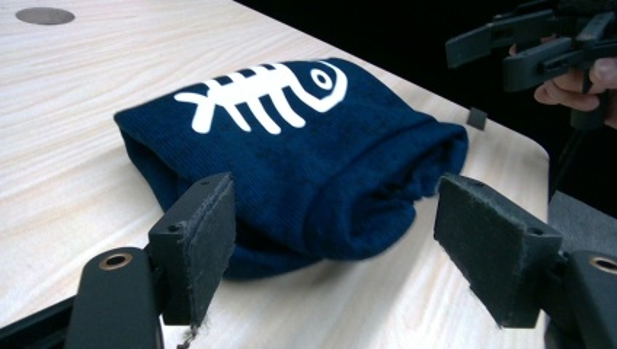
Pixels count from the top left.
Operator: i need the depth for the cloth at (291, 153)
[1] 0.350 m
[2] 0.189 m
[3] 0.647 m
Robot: 2
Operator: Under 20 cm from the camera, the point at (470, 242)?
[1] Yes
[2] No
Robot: 1
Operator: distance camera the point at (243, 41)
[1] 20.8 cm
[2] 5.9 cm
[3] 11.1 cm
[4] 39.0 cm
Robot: 4
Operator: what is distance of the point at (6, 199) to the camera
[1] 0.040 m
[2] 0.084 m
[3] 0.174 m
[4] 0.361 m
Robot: 3
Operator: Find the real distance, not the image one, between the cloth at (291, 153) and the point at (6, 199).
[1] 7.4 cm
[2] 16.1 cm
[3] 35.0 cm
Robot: 2
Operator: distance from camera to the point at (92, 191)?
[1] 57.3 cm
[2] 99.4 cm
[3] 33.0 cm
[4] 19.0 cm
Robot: 4
